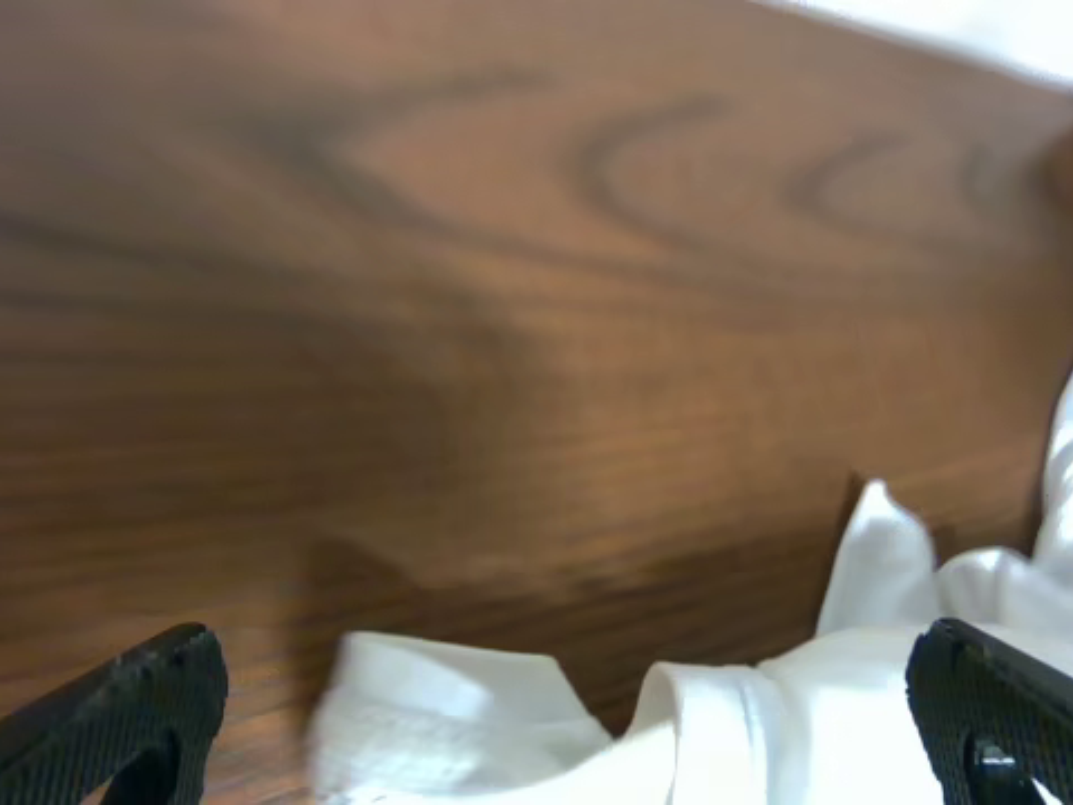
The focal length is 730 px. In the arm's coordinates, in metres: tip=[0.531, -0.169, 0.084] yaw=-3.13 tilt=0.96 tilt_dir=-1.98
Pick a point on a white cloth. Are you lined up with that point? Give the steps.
White cloth: pixel (448, 723)
Where the gripper would land, going straight down: (394, 674)
Gap right in the picture ≈ 0.011 m
Gap up in the picture ≈ -0.009 m
Picture right, in the arm's axes = (cos(yaw), sin(yaw)) = (cos(-3.13), sin(-3.13)) = (-1.000, -0.012)
Picture up, in the arm's axes = (-sin(yaw), cos(yaw)) = (0.012, -1.000)
Move = gap right × picture right + gap up × picture up = 0.011 × (-1.000, -0.012) + (-0.009) × (0.012, -1.000) = (-0.011, 0.009) m
Goal = tip + move = (0.531, -0.169) + (-0.011, 0.009) = (0.520, -0.160) m
Distance to move = √((-0.011)² + 0.009²) = 0.014 m
Lined up (within 0.02 m)? 0.014 < 0.02, so yes
